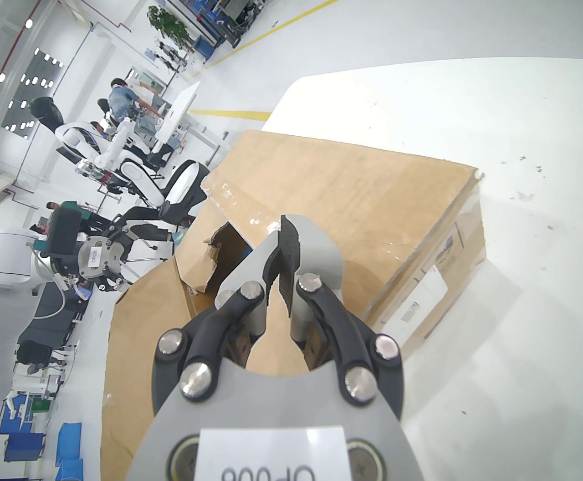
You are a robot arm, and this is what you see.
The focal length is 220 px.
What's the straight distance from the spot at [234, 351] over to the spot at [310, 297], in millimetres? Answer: 33
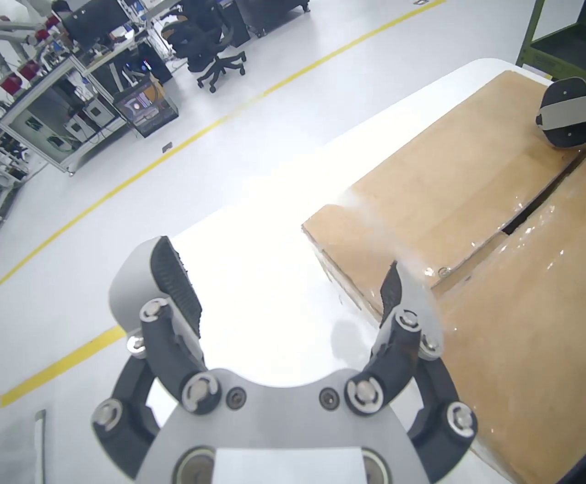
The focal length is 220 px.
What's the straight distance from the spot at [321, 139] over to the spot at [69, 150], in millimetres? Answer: 3098
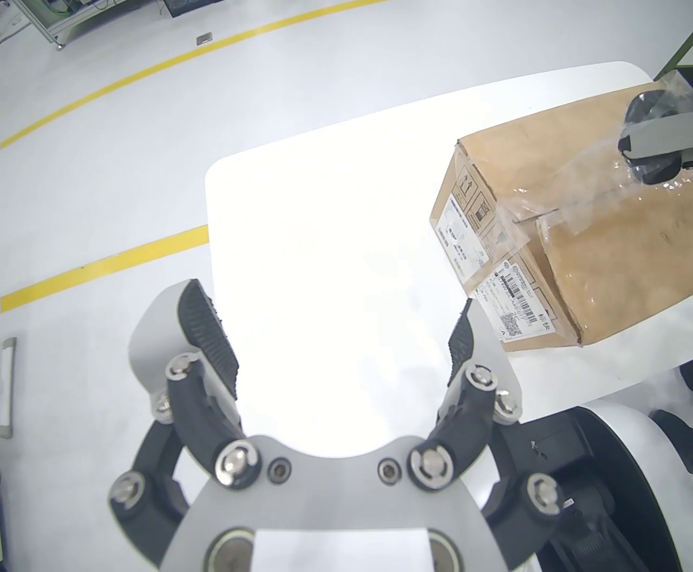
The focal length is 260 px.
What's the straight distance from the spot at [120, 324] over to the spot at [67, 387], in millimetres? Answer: 363
